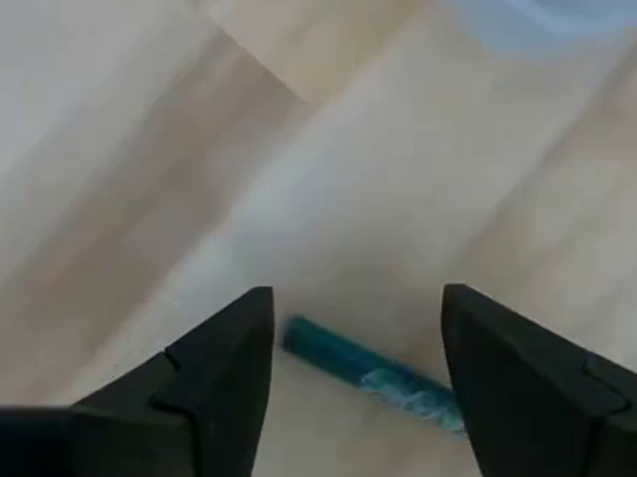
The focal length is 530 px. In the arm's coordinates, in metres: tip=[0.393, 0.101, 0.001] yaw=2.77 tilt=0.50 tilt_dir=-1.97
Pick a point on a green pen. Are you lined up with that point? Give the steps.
Green pen: pixel (372, 376)
Where the gripper would land: (359, 312)
Error right in the picture: about 0.003 m
Error up in the picture: about -0.014 m
Picture right, in the arm's axes = (cos(yaw), sin(yaw)) = (cos(2.77), sin(2.77)) = (-0.932, 0.363)
Picture up, in the arm's axes = (-sin(yaw), cos(yaw)) = (-0.363, -0.932)
Move = error right * picture right + error up * picture up = 0.003 * (-0.932, 0.363) + (-0.014) * (-0.363, -0.932) = (0.002, 0.014) m
Target = tip + move = (0.393, 0.101) + (0.002, 0.014) = (0.395, 0.115) m
Distance to move = sqrt(0.002^2 + 0.014^2) = 0.014 m
Lined up (within 0.02 m)? 0.014 < 0.02, so yes
